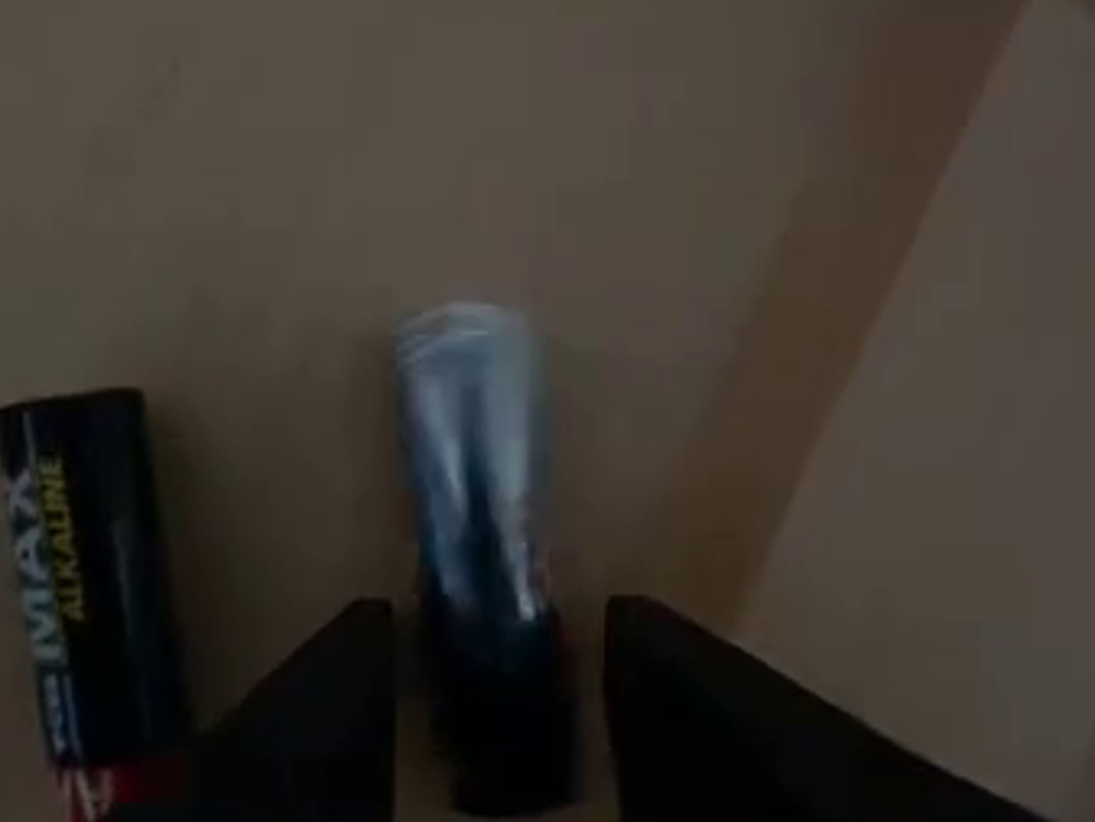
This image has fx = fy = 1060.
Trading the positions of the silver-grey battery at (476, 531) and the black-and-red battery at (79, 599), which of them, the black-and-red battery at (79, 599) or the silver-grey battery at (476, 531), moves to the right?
The black-and-red battery
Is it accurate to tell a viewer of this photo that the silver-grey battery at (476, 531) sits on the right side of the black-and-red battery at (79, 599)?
Yes
